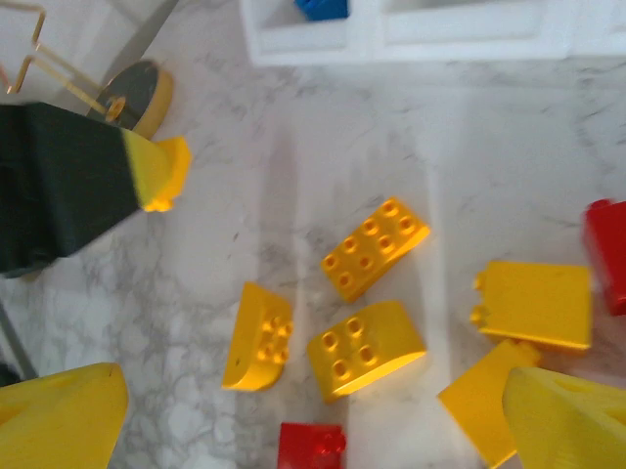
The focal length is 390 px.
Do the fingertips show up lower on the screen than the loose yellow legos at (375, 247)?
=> yes
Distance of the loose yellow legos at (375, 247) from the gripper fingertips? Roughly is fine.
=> 6 inches
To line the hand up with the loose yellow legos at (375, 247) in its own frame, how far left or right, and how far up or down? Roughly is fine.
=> 1 inch right, then 1 inch down
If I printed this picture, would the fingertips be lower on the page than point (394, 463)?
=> no
